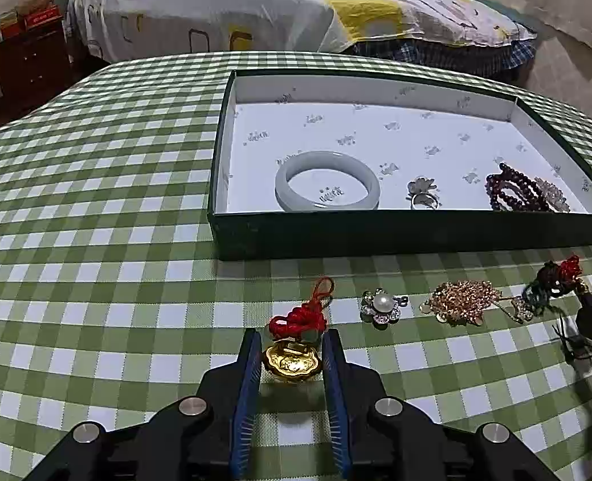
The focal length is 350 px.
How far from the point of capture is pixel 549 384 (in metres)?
0.14

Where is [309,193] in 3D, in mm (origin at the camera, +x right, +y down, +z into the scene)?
(9, -31, 231)

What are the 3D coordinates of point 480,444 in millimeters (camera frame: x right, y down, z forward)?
(42, 46, 62)

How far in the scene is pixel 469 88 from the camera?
331 millimetres

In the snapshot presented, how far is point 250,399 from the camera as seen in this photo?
0.09 meters

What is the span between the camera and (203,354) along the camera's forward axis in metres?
0.15

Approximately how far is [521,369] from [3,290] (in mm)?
307

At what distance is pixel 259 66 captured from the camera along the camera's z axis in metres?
0.46

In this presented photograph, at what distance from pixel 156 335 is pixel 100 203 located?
0.12m

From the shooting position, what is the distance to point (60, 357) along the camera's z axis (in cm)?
14.1

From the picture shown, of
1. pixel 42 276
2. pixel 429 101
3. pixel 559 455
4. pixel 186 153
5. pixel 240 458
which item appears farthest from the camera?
pixel 429 101

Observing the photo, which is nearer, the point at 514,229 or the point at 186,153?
the point at 514,229

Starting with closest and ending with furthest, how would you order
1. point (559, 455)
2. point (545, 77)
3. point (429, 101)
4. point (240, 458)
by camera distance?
point (240, 458) → point (559, 455) → point (429, 101) → point (545, 77)

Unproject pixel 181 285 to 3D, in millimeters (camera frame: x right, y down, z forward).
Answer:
(-60, 23, 178)

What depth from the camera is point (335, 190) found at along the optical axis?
0.23m

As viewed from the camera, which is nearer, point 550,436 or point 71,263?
point 550,436

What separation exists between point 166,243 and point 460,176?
224 millimetres

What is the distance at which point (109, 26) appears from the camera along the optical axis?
1.15m

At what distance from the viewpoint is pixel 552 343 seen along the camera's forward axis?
0.520 ft

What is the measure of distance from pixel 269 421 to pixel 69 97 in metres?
0.48

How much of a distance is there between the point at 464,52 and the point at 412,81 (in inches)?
30.32

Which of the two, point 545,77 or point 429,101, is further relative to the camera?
point 545,77

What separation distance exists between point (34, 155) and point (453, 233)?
36.4 cm
